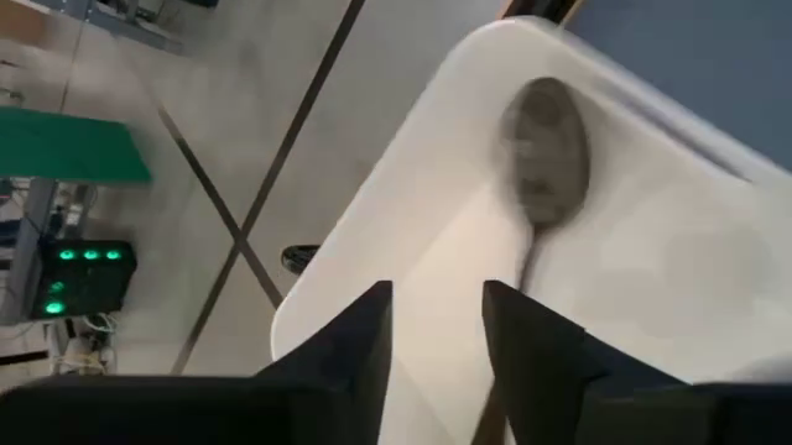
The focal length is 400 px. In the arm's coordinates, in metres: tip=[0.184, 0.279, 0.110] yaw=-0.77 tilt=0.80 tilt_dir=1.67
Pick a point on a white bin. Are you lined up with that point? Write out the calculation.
White bin: at (663, 272)
Going straight down, the gripper lands at: (556, 289)
Gap right in the picture ≈ 0.044 m
Gap up in the picture ≈ 0.006 m
Picture right, in the arm's axes = (cos(yaw), sin(yaw)) = (cos(-0.77), sin(-0.77)) = (0.718, -0.696)
Picture up, in the arm's axes = (-sin(yaw), cos(yaw)) = (0.696, 0.718)
Move = gap right × picture right + gap up × picture up = 0.044 × (0.718, -0.696) + 0.006 × (0.696, 0.718) = (0.036, -0.026) m
New position = tip + move = (0.184, 0.279) + (0.036, -0.026) = (0.220, 0.253) m
Distance to move = √(0.036² + (-0.026)²) = 0.044 m
Lined up (within 0.02 m)? 0.044 ≥ 0.02, so no
